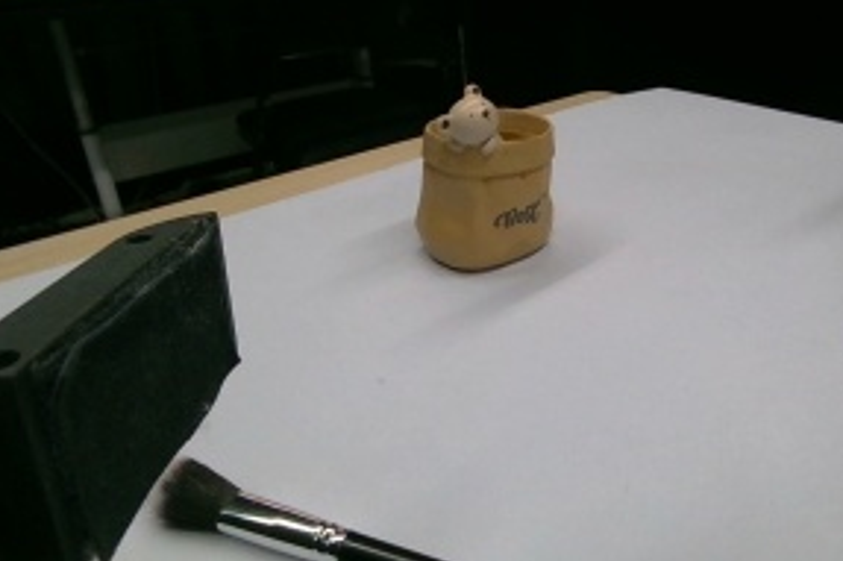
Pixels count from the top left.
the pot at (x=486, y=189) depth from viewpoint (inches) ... 14
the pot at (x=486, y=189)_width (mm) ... 75
